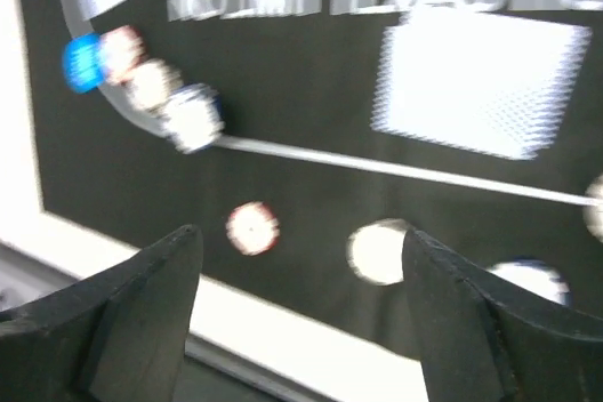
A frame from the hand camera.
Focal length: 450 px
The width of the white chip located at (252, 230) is 4.3 cm.
